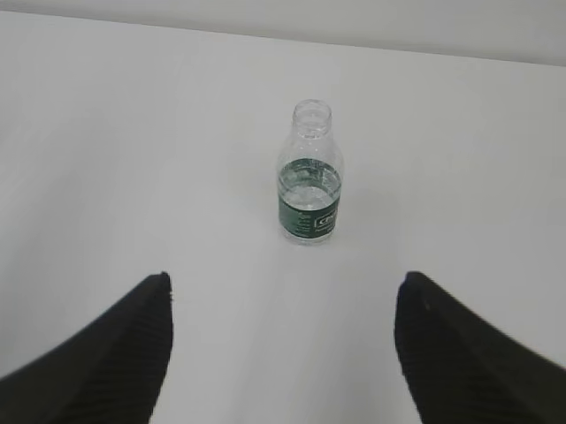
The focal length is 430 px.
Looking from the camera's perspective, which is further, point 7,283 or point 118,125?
point 118,125

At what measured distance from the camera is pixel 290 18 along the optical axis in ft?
2.062

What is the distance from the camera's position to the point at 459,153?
0.521 meters

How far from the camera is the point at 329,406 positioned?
0.373 m

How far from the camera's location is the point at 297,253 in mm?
452

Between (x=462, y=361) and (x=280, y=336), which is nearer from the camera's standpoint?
(x=462, y=361)

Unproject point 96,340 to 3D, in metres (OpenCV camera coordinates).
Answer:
(-0.037, 0.028, 0.085)

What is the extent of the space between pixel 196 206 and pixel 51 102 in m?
0.265

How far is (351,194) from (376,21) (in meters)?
0.273

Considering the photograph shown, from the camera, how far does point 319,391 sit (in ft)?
1.243

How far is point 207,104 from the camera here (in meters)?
0.570

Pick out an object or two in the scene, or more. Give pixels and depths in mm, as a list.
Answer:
- bottle (309, 177): 366 mm

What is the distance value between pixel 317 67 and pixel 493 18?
0.237 metres

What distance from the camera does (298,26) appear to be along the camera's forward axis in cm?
63.6

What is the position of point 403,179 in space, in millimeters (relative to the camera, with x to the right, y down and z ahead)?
(137, -19, 502)

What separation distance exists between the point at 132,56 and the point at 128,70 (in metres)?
0.029

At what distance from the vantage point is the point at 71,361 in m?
0.078

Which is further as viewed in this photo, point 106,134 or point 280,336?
point 106,134
